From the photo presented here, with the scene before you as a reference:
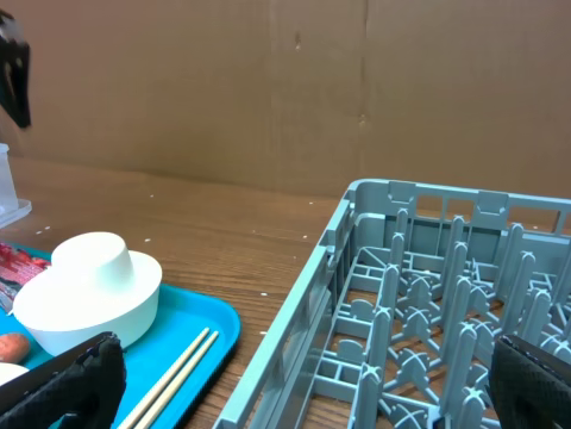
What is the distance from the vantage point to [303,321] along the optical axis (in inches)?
10.45

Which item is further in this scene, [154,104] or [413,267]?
[154,104]

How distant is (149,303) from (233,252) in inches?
6.57

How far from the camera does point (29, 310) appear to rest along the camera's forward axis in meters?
0.322

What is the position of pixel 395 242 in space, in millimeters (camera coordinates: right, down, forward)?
(102, 26, 352)

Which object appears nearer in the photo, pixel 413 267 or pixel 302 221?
pixel 413 267

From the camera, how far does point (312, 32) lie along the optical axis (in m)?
0.550

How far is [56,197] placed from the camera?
2.211 feet

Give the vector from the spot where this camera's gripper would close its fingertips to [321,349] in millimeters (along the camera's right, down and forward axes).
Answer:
(25, 76, 220)

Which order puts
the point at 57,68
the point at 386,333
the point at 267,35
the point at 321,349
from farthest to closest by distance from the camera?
1. the point at 57,68
2. the point at 267,35
3. the point at 321,349
4. the point at 386,333

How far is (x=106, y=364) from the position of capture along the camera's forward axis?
90 mm

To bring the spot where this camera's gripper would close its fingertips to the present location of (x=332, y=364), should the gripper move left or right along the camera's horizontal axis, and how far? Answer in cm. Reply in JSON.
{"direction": "right", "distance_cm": 3.3}

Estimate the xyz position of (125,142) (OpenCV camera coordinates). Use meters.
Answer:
(-0.307, -0.139, 0.759)

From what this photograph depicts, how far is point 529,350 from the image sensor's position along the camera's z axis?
7.9 centimetres

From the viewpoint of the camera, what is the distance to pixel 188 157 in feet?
2.358

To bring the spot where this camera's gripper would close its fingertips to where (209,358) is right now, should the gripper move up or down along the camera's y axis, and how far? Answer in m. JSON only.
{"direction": "down", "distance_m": 0.089}

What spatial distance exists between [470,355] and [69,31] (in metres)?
0.800

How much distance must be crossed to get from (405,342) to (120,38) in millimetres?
655

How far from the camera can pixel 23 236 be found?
0.549 meters

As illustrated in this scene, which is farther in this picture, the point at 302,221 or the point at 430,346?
the point at 302,221

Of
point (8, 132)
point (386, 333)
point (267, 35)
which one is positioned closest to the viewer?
point (386, 333)

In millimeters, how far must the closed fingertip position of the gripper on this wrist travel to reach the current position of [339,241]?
265

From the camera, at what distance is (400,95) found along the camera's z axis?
1.774 ft

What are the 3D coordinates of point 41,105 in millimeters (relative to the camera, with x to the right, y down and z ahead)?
(-492, -220, 799)

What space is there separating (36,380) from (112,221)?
1.842ft

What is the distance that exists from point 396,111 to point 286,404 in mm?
443

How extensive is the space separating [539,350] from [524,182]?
1.758ft
